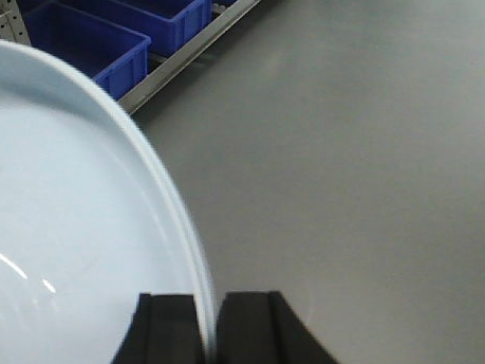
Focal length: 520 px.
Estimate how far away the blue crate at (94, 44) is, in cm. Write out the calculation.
Real size: about 37.4 cm
Edge pixels: (38, 8), (144, 76)
Size in pixels = sqrt((144 - 38)^2 + (76 - 8)^2) = 126 px
Distance from the camera = focal length * real size / size in pixels = 520 * 37.4 / 126 = 154.3 cm
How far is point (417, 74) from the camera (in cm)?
224.8
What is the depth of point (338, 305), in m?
1.375
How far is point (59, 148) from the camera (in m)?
0.208
